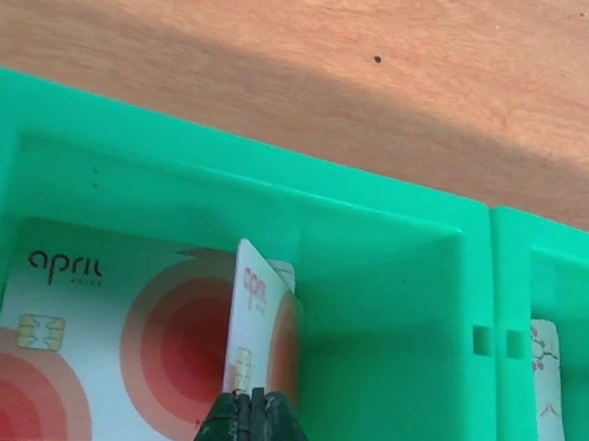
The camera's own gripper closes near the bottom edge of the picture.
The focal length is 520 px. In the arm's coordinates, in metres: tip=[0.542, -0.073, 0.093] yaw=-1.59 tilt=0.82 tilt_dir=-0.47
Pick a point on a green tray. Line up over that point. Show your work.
Green tray: pixel (389, 253)
Where the gripper would land: (162, 405)
Error right in the image ≈ 0.051 m
Error up in the image ≈ 0.041 m
Image right, in the arm's axes = (cos(yaw), sin(yaw)) = (cos(-1.59), sin(-1.59)) = (-0.019, -1.000)
Image up, in the arm's axes = (-sin(yaw), cos(yaw)) = (1.000, -0.019)
Move = error right × image right + error up × image up = 0.051 × (-0.019, -1.000) + 0.041 × (1.000, -0.019) = (0.040, -0.052) m
Target = tip + move = (0.542, -0.073) + (0.040, -0.052) = (0.582, -0.125) m
Distance to move = √(0.040² + (-0.052)²) = 0.066 m
Lined up to begin with (within 0.02 m)? 0.066 ≥ 0.02, so no
